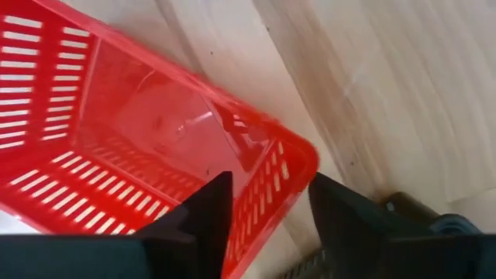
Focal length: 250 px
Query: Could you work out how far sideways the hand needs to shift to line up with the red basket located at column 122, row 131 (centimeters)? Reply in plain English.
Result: Close to 9.3 centimeters to the left.
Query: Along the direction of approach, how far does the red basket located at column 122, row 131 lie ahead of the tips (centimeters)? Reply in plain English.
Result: Looks like 5.9 centimeters.
